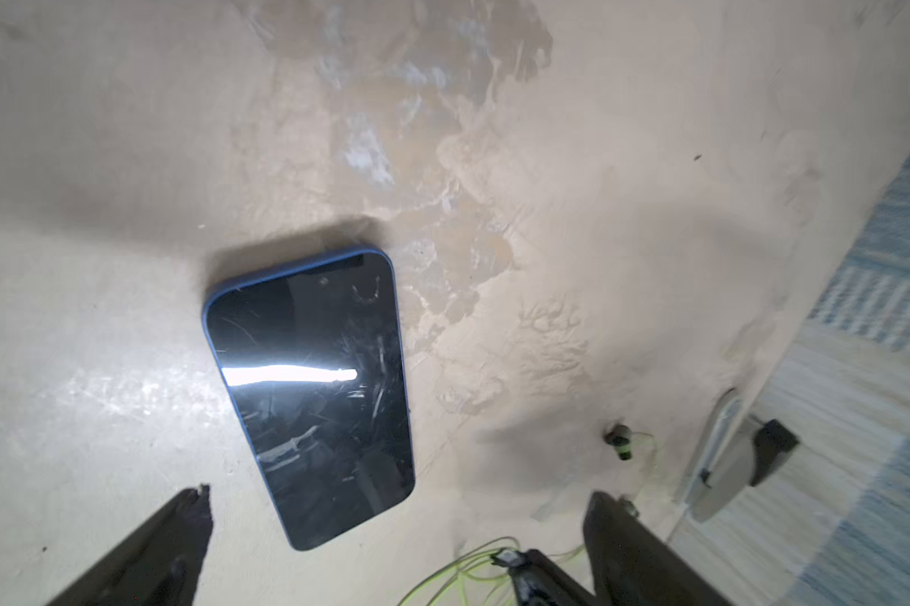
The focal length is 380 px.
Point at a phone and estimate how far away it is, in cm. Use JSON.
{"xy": [299, 323], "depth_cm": 13.9}
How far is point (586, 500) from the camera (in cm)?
31.4
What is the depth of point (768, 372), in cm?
39.0
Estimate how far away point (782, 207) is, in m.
0.267
